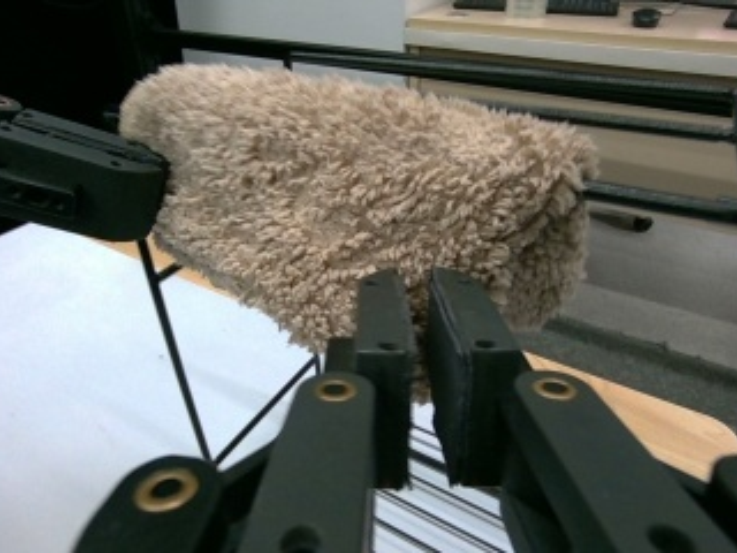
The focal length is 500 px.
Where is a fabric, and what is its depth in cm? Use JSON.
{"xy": [344, 178], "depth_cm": 12.9}
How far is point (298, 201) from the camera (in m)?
0.134
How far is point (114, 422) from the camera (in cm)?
38.9
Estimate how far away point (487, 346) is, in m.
0.076
